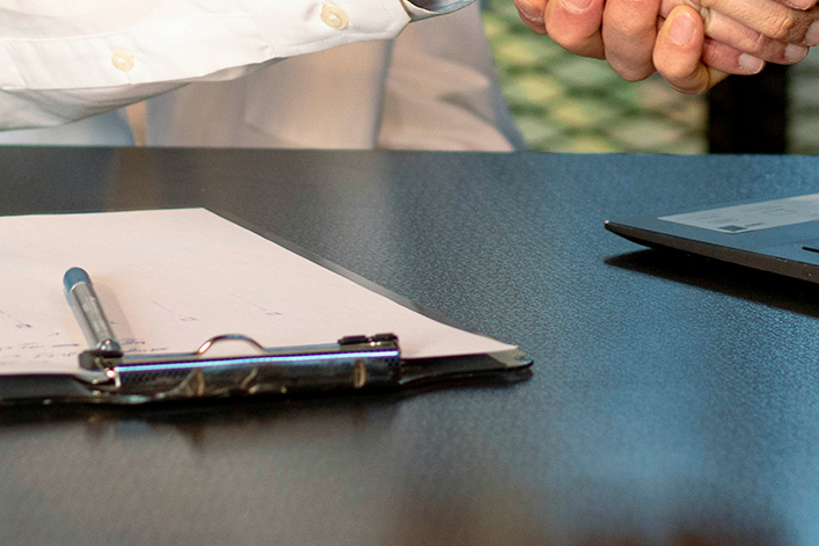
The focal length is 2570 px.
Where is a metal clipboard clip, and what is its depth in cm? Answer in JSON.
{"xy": [249, 369], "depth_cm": 90.5}
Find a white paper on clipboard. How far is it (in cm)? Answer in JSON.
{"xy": [28, 311], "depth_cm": 98.0}
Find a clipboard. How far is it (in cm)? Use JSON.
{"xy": [165, 366], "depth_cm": 90.3}
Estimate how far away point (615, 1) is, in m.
1.417
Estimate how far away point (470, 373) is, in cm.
93.9
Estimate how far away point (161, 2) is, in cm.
132.3
